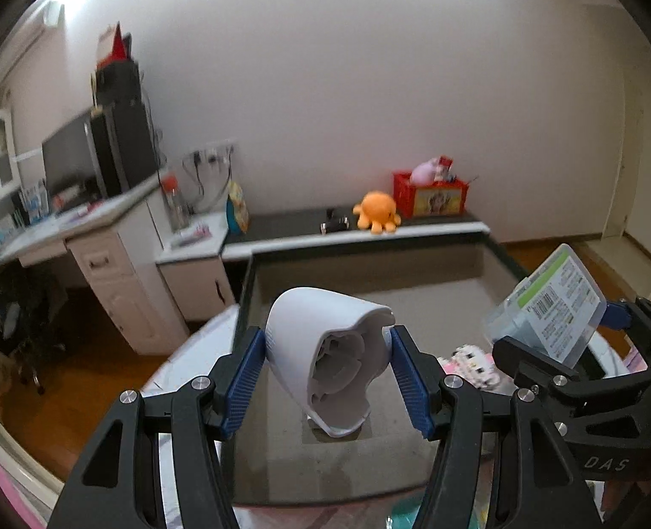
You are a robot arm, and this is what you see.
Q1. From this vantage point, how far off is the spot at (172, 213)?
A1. 105.6 cm.

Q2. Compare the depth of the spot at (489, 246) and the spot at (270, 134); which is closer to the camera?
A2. The spot at (489, 246).

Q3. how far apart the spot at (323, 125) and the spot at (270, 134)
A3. 24.0 cm.

